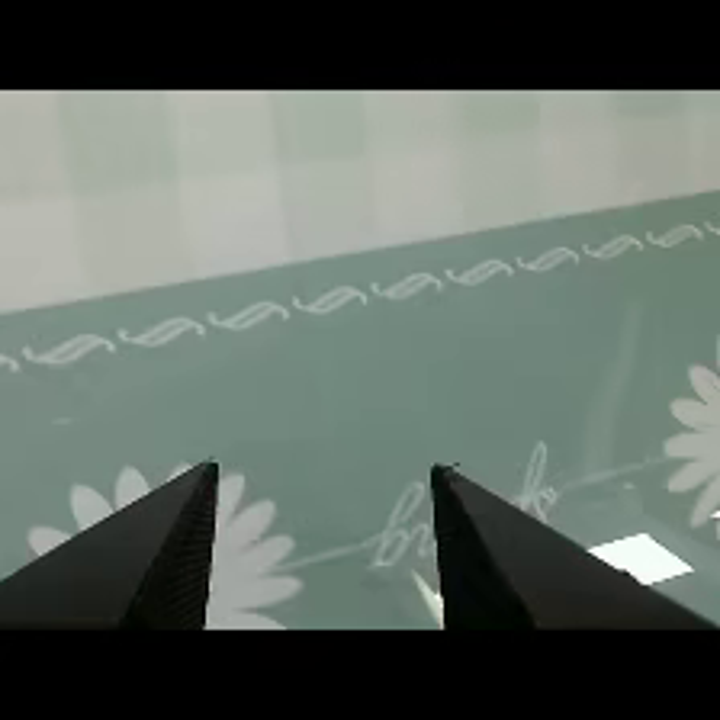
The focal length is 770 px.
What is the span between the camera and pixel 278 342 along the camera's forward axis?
0.315 meters

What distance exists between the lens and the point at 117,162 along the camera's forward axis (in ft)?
0.930

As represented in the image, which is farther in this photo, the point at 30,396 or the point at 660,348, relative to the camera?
the point at 660,348

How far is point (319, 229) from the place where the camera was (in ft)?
1.024

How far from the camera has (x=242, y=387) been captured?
12.35 inches

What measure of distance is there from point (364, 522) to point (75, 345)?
14.4 centimetres

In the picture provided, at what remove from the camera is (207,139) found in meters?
0.292

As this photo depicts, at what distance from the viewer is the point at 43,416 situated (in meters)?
0.291

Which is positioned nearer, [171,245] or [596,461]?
[171,245]

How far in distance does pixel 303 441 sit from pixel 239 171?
0.113 metres

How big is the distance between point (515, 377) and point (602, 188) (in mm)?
94

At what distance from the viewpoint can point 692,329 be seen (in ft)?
1.252

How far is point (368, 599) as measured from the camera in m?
0.348

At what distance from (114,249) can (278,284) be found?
0.065 metres

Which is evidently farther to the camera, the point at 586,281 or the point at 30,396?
the point at 586,281

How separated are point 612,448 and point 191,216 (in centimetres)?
23.0

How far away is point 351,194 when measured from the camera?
31.3 centimetres

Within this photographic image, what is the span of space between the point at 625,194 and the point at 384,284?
0.124m

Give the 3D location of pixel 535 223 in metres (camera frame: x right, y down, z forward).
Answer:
(0.089, -0.066, 0.343)

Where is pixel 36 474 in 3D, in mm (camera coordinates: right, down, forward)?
(-113, 39, 293)

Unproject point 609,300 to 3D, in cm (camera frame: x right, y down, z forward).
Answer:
(12.9, -3.4, 36.3)
